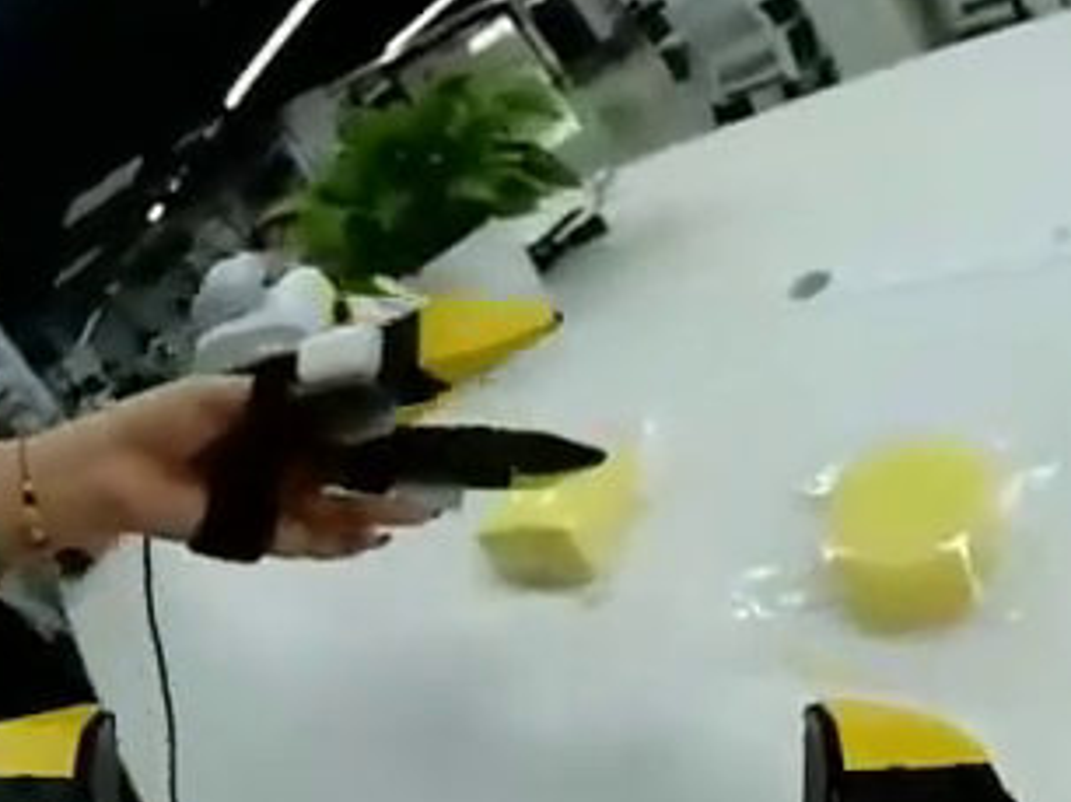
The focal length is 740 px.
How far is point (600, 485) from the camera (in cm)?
42.8
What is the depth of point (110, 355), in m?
5.291
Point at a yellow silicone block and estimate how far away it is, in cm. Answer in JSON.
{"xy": [915, 513], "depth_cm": 25.2}
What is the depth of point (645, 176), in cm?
115.1
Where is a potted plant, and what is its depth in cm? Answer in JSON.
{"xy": [418, 197], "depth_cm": 78.5}
